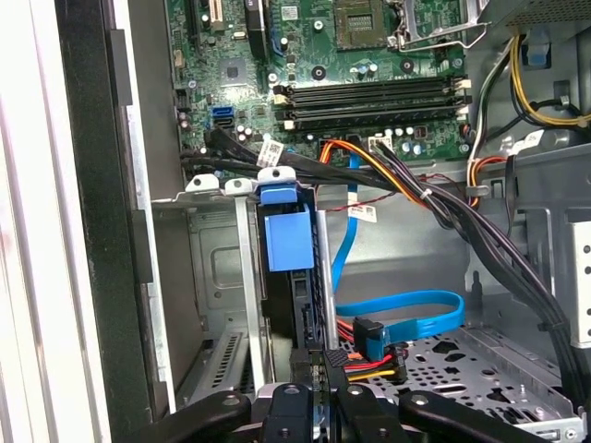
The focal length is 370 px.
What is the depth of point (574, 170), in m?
0.206
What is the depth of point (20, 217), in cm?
32.1
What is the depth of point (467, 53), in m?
0.317
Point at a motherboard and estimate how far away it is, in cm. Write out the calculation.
Position in the image: (300, 74)
Edges: (174, 80), (465, 80)
Span in pixels = 465 - 174 = 291 px
Physical span ≈ 23.9 cm
Depth = focal length * physical span / span in pixels = 370 * 23.9 / 291 = 30.4 cm
